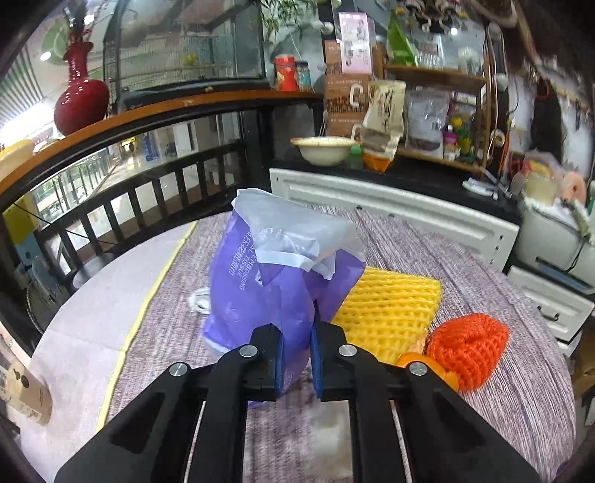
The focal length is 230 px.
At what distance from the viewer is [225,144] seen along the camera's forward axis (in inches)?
47.91

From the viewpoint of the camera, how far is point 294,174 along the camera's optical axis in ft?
2.302

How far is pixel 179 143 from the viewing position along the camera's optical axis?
3.288 feet

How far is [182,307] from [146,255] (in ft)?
0.607

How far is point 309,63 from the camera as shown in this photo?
80.6cm

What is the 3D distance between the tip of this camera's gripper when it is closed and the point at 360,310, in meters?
0.050

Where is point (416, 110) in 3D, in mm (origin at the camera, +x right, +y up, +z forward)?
(382, 449, 564)

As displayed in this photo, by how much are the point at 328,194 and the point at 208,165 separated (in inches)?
34.49

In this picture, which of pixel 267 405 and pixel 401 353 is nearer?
pixel 401 353

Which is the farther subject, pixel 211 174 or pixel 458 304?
pixel 211 174

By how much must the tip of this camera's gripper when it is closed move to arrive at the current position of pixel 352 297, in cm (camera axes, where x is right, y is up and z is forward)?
(4.0, 0.0, 3.0)

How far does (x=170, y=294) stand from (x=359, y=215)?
35.2 centimetres

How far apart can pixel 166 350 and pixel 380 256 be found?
0.303 metres

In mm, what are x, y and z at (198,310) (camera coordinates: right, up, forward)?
(-120, -72, 247)

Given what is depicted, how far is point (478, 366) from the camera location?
0.394 feet

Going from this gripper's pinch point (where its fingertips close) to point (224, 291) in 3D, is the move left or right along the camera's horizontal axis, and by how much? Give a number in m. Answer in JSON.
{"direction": "left", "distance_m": 0.043}

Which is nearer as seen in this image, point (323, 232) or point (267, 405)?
point (323, 232)

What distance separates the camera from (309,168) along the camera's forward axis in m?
0.670

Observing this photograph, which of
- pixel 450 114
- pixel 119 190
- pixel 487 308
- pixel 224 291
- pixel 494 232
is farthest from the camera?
pixel 119 190

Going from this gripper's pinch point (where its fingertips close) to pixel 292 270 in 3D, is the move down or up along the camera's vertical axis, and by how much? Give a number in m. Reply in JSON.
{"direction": "up", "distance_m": 0.026}

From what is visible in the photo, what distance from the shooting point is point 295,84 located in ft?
2.393

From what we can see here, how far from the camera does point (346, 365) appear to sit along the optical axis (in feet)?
0.236

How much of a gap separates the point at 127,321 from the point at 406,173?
2.226 ft

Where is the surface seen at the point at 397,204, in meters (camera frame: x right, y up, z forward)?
(0.256, 0.116, 0.541)

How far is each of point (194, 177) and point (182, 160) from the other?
151 millimetres

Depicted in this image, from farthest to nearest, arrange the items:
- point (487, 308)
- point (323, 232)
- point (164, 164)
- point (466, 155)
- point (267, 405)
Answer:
point (164, 164) > point (466, 155) > point (487, 308) > point (267, 405) > point (323, 232)

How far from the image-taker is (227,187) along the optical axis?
1.341 m
